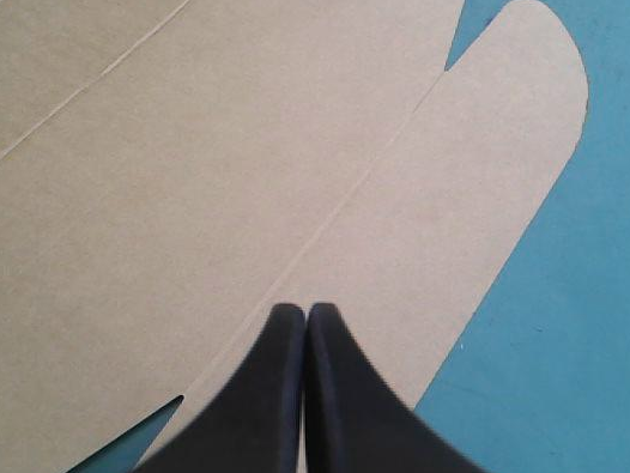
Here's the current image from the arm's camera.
Operator: Looking at this photo, what's the depth of pixel x=61, y=405 in centimetres? Roughly is fine. Write numbers in words.
Robot: thirty-one centimetres
Operator: Determine whether pixel x=512, y=247 is positioned at a distance of less than 83 centimetres from the camera.
Robot: yes
Operator: For this image, determine the depth of pixel x=385, y=250. (in centimetres) Roughly is fine. Write numbers in words.
Robot: thirty-six centimetres
